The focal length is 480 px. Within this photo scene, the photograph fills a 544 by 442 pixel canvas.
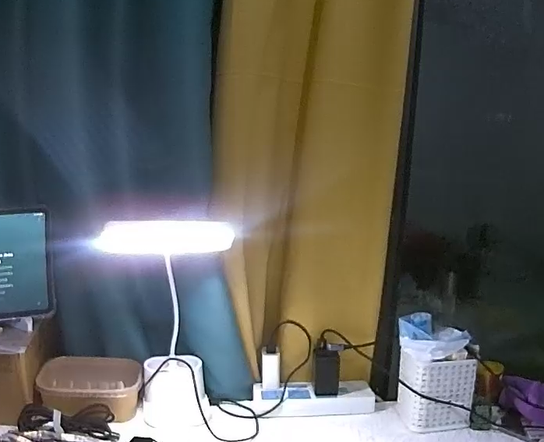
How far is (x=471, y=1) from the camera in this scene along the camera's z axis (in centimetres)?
68.7

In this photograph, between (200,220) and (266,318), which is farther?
(266,318)

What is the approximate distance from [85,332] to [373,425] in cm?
46.8

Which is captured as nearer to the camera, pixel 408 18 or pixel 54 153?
pixel 408 18

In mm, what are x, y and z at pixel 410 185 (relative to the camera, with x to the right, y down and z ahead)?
(201, -56, 697)

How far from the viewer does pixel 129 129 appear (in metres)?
0.644

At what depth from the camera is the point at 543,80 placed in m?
0.701

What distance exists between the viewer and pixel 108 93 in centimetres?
64.4

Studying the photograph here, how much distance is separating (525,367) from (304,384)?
384mm

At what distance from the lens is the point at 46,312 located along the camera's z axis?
0.641m

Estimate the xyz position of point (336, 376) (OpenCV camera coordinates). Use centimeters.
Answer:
(9.1, 22.4, 67.5)

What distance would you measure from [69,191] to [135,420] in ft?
1.113

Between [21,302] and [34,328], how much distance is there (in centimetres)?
4.3

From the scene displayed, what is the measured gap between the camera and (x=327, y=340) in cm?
70.0

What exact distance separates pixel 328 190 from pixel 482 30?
14.67 inches

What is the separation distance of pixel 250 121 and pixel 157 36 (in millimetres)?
174

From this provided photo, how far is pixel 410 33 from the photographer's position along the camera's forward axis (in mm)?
589

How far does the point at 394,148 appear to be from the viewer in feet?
2.045

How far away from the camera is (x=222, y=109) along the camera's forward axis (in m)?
0.592

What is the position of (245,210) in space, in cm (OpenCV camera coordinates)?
(-3.4, -1.4, 63.3)

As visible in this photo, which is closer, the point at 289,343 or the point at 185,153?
the point at 185,153
